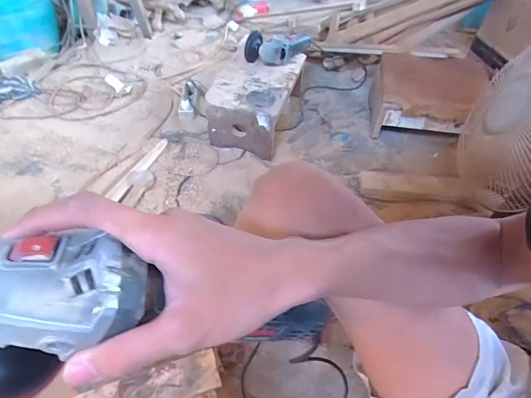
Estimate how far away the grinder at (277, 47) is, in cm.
115.0
